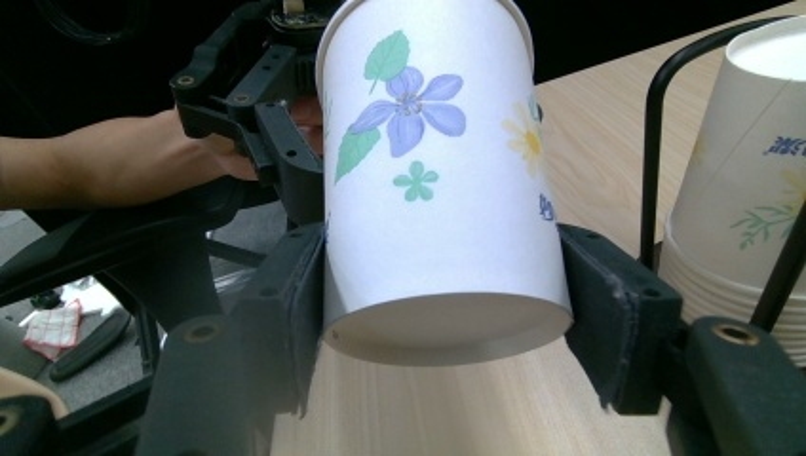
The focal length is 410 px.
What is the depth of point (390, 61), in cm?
8.5
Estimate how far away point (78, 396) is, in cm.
115.4
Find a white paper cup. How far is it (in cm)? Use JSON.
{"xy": [445, 291], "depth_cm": 6.8}
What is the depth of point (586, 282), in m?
0.080
